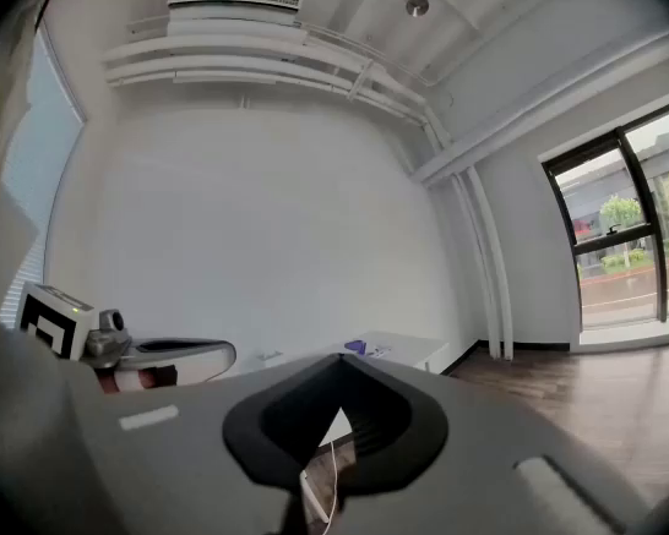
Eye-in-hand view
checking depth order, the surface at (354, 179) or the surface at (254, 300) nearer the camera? The surface at (254, 300) is nearer.
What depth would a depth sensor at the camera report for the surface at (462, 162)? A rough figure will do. It's 1.4 meters away.
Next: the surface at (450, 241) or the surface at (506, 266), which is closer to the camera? The surface at (506, 266) is the nearer one.
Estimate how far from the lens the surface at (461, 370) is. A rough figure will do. Depth: 1.4 meters.
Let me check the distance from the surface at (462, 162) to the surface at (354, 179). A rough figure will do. That's roughly 1.1 meters.
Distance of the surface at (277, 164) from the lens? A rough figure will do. The camera is 1.2 meters from the surface at (277, 164).
